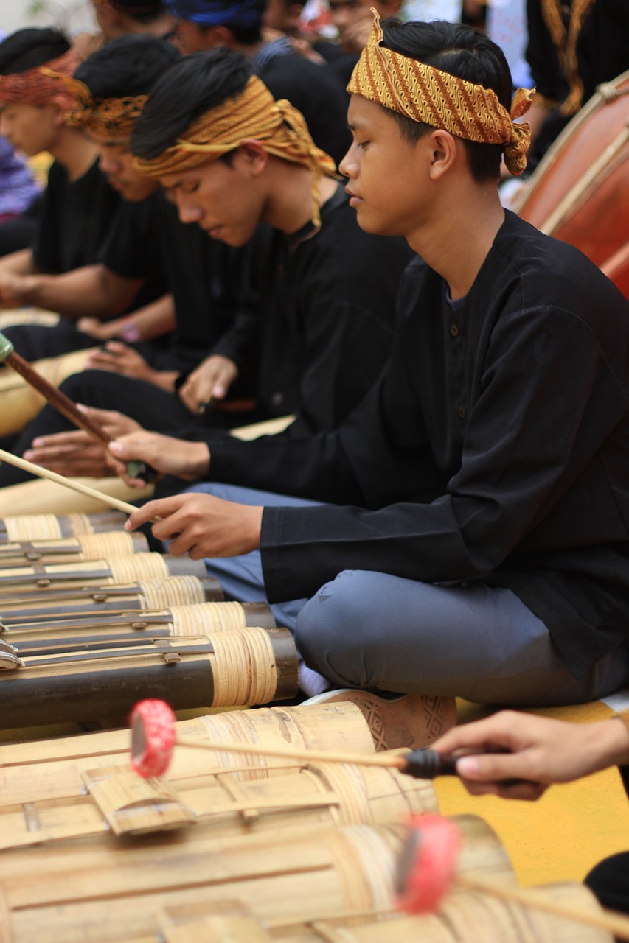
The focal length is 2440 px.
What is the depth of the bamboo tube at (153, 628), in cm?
257.0
